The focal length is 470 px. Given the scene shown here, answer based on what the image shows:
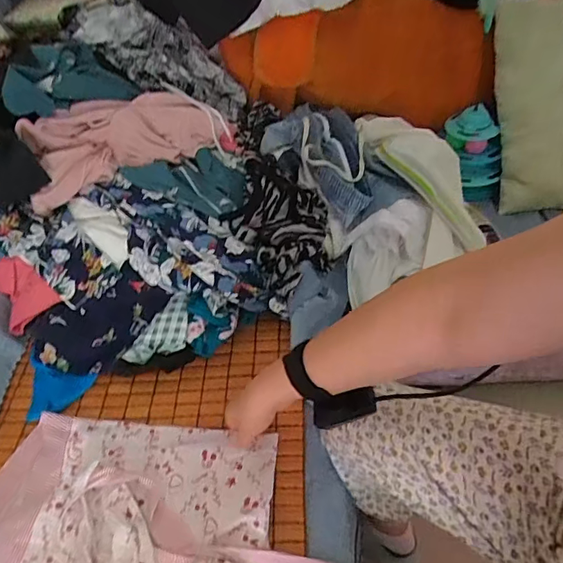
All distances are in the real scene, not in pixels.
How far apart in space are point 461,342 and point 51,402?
0.63 m

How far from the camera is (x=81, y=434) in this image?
0.69 meters

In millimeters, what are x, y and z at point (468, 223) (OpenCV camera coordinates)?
(345, -108, 879)

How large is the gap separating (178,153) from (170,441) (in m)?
0.49

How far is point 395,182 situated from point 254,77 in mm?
389

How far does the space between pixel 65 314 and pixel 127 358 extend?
11.7 cm

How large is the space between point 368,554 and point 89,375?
59.0 centimetres

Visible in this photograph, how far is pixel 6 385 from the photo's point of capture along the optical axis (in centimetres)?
76.1

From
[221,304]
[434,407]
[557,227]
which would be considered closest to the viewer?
[557,227]

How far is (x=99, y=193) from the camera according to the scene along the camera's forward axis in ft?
2.61

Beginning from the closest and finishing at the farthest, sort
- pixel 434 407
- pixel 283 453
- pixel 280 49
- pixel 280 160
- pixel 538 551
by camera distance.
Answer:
1. pixel 538 551
2. pixel 434 407
3. pixel 283 453
4. pixel 280 160
5. pixel 280 49

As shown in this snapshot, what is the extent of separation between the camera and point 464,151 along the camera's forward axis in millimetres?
954

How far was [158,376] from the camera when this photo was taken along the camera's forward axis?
762 mm

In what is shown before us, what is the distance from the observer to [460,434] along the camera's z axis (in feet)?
1.73

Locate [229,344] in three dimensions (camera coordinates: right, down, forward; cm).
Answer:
(-8.4, 10.3, 77.5)

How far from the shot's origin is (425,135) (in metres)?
0.84

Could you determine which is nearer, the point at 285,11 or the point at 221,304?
the point at 221,304

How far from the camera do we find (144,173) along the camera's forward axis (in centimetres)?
81.2

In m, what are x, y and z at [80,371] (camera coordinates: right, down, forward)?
(-0.318, 0.142, 0.752)

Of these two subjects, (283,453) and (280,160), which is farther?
(280,160)

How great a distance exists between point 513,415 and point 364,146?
0.55 m

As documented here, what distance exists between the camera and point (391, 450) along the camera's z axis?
1.799ft

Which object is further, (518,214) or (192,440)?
(518,214)
